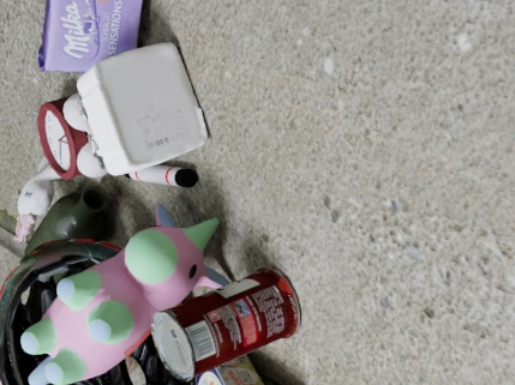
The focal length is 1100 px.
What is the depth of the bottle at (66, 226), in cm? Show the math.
Endpoints: (25, 245), (112, 221)
Actual size ≈ 11.0 cm
Size in the image = √((112 - 25)² + (245 - 221)²) = 90 px
Depth = focal length · actual size / size in the image = 1100 · 11.0 / 90 = 134.4 cm
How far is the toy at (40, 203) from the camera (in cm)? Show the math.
Endpoints: (57, 173), (14, 238)
Actual size ≈ 9.5 cm
Size in the image = √((57 - 14)² + (238 - 173)²) = 78 px
Depth = focal length · actual size / size in the image = 1100 · 9.5 / 78 = 134.0 cm
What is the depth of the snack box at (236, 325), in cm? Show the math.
Endpoints: (157, 353), (296, 292)
Actual size ≈ 14.0 cm
Size in the image = √((296 - 157)² + (353 - 292)²) = 152 px
Depth = focal length · actual size / size in the image = 1100 · 14.0 / 152 = 101.3 cm
